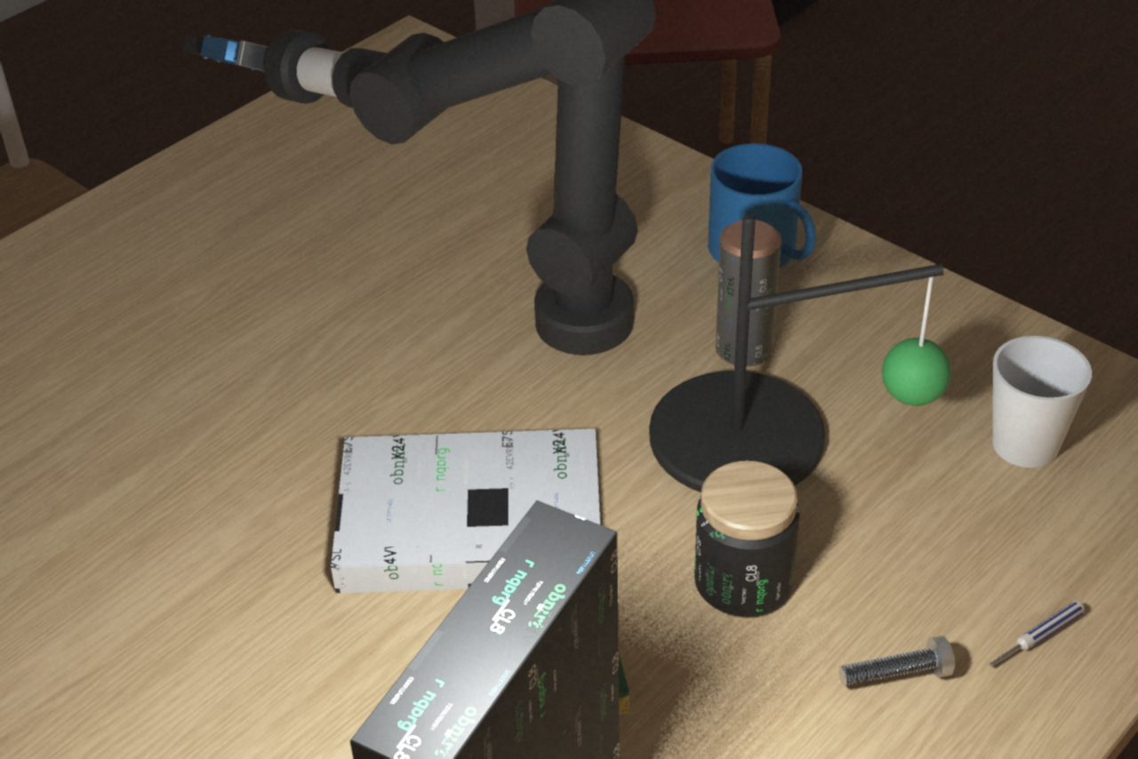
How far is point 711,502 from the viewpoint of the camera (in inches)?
50.14

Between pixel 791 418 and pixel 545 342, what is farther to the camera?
pixel 545 342

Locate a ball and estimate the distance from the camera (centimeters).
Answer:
(916, 371), 137.5 centimeters

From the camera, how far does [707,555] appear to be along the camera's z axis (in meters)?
1.29

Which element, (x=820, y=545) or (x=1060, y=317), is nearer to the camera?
(x=820, y=545)

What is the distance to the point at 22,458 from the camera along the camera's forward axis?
1.48 m

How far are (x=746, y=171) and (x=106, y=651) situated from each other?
29.98 inches

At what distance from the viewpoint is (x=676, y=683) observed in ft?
4.19

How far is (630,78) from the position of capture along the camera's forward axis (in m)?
3.56

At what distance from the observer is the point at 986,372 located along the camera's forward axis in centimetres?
152.6

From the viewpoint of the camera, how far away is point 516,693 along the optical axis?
3.026ft

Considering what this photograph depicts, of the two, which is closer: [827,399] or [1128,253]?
[827,399]

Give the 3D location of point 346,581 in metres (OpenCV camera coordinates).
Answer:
(-0.177, 0.161, 1.344)

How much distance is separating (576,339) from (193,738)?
0.51 m

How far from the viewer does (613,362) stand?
155.0cm

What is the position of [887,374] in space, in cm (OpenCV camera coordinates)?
(26.3, -0.4, 139.1)

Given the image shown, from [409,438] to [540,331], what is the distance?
19.3 cm

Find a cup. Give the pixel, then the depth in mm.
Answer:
(1032, 418), 1388 mm

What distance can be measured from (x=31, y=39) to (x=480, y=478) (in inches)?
107.21
